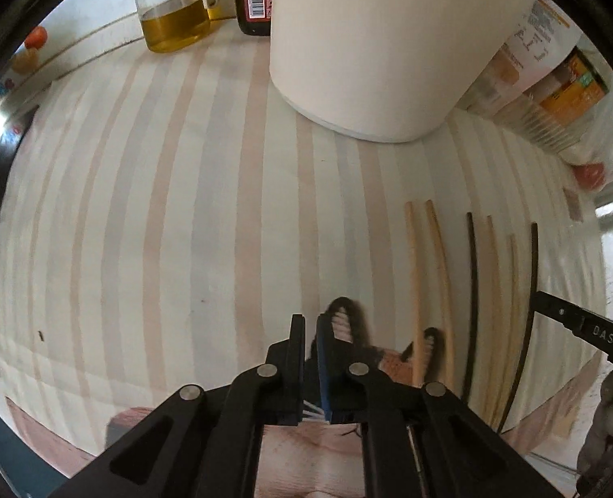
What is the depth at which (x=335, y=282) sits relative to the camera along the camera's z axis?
15.1 cm

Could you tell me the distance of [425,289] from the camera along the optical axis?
15.6 cm

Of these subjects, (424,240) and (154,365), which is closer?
(154,365)

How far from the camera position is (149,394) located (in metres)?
0.12

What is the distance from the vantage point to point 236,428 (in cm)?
4.8

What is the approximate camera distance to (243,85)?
0.17 meters

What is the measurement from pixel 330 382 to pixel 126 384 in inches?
5.99

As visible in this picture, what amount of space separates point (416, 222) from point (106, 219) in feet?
0.75

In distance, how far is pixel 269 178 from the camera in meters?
0.16

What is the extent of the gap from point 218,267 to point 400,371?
0.14 meters

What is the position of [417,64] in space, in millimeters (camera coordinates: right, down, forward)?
(59, -100, 97)

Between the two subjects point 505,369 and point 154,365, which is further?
point 505,369

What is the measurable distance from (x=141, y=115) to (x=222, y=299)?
17.4cm

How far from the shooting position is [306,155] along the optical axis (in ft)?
0.54

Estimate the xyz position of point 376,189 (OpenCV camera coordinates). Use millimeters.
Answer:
(48, -41, 165)

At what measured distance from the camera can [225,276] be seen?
5.69 inches

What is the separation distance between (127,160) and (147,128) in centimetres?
3.2

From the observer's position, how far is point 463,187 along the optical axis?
175 mm

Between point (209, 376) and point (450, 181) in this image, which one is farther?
point (450, 181)

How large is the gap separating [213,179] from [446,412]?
0.17 meters

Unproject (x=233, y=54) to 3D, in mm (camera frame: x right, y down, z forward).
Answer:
(-69, -187, 177)
